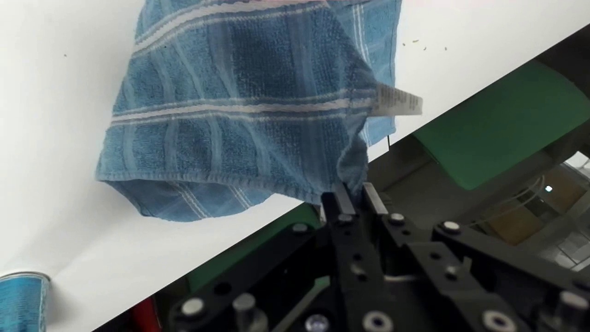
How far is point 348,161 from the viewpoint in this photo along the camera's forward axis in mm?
164

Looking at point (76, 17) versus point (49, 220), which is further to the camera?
point (49, 220)

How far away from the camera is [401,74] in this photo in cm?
46.1

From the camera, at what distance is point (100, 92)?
11.73 inches

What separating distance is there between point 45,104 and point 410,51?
428mm

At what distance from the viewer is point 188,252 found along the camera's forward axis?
54.8cm

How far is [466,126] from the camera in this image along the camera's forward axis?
96.7 centimetres

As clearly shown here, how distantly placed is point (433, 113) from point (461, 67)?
0.092m

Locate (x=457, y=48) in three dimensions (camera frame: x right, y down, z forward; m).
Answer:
(0.253, -0.177, 0.476)

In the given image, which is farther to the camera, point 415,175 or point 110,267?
point 415,175

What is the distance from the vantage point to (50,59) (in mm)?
263

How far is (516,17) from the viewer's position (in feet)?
1.584

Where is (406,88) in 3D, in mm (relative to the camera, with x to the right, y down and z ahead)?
(180, -120, 489)

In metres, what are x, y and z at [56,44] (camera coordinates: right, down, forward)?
(-0.191, -0.099, 0.258)

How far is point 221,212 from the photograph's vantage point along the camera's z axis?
18.48 inches

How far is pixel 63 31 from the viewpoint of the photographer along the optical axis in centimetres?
25.4

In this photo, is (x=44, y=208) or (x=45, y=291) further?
(x=45, y=291)

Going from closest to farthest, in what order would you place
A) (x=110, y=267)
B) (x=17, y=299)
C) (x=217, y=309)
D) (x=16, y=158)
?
1. (x=217, y=309)
2. (x=16, y=158)
3. (x=17, y=299)
4. (x=110, y=267)

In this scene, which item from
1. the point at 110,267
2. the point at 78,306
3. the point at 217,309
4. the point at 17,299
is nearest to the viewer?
the point at 217,309

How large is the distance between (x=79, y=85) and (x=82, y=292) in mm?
374

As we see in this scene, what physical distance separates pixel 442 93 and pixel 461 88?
0.146ft

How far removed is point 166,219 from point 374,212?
1.203 feet
